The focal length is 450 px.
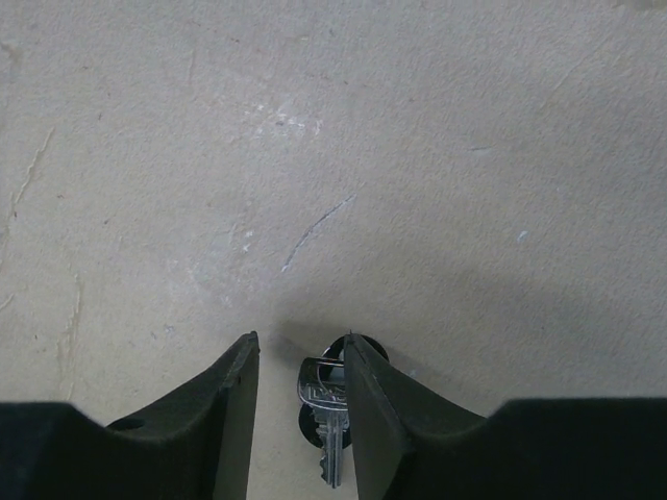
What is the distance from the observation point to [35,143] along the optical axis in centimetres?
16.6

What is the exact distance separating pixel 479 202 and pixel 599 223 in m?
0.034

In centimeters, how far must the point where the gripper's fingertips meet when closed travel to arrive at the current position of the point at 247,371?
3.4

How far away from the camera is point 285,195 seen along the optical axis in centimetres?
15.2

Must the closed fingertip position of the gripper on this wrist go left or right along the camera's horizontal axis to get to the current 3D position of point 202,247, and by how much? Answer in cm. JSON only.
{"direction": "left", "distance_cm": 3.7}

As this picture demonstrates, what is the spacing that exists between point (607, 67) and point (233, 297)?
0.135m

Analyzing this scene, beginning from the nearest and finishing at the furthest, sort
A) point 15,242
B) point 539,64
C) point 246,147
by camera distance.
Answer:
point 539,64 → point 246,147 → point 15,242

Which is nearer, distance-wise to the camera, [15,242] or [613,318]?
[613,318]

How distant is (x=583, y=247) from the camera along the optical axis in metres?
0.138

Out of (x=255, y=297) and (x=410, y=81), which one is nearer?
(x=410, y=81)

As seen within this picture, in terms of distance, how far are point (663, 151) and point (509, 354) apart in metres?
0.073

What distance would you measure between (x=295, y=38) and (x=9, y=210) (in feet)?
0.437

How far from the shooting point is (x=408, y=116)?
0.459ft

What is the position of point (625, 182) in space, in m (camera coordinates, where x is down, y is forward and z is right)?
(-0.019, 0.133, 0.083)

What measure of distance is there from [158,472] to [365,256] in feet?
0.361

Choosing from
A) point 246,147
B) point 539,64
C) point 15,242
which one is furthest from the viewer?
point 15,242

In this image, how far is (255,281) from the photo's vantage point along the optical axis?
0.525ft

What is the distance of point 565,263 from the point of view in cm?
14.0

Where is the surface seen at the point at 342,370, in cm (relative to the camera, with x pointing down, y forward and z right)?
(4.2, 15.8, 0.3)

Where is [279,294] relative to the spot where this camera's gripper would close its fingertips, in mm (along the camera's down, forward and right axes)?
(-12, 12, -9)

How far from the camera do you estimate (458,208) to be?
143 millimetres

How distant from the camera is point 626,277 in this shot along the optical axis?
5.42 inches

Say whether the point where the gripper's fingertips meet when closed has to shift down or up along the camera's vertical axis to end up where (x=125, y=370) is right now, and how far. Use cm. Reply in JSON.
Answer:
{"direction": "down", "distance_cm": 2.1}

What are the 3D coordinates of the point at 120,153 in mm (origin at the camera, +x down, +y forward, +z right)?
(-35, 160, -78)

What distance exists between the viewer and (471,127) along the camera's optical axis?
137mm

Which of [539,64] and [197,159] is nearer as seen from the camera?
[539,64]

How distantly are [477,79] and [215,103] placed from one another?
0.083 meters
